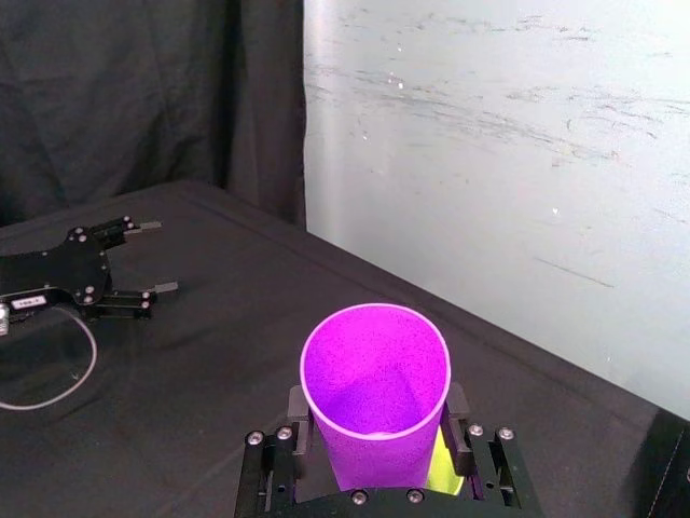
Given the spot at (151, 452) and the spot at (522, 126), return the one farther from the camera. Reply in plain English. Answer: Of the spot at (151, 452) and the spot at (522, 126), the more remote from the camera is the spot at (522, 126).
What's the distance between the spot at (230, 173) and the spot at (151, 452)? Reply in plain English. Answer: Taking depth into account, the spot at (230, 173) and the spot at (151, 452) are 26 in apart.
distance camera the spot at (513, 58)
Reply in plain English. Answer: In this image, the depth of the spot at (513, 58) is roughly 24 in.
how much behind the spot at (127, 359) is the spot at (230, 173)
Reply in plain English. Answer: How much farther the spot at (230, 173) is than the spot at (127, 359) from the camera: 18 in.
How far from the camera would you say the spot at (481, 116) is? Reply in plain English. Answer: Looking through the camera, the spot at (481, 116) is about 26 in away.
